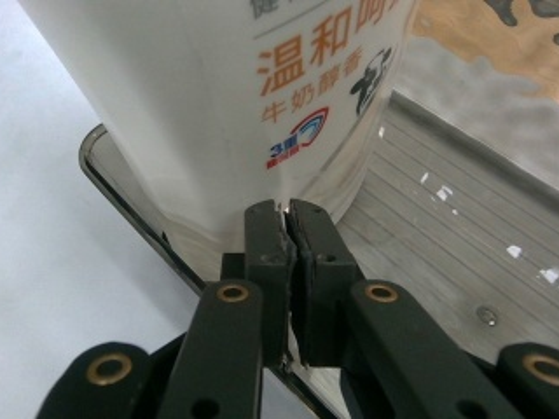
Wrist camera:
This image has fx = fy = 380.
Pixel column 425, row 337 vs pixel column 86, row 198, which is nearer the lens?
=> Pixel column 425, row 337.
what depth is pixel column 4, row 330 at
[cm]
=> 16.1 centimeters.
What distance is pixel column 441, row 128 from the camera at, in cm?
=> 20.3 centimeters.
How far away does pixel column 386, row 177 sit from the point where this was shot, in cm?
=> 19.2 centimeters.
